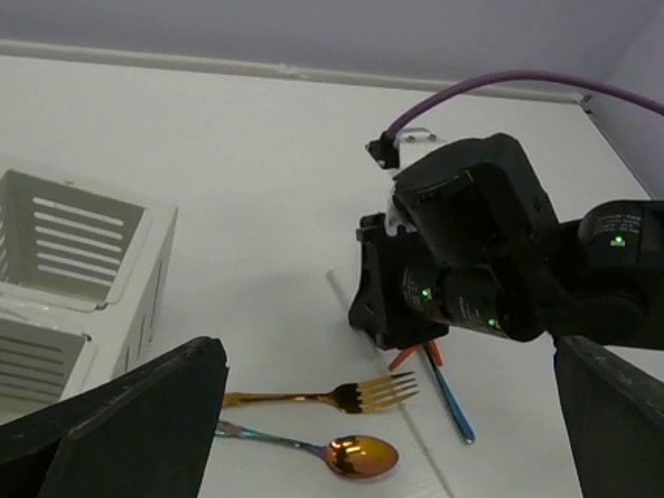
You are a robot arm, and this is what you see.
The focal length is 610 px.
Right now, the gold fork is 14 inches from the gripper tips.
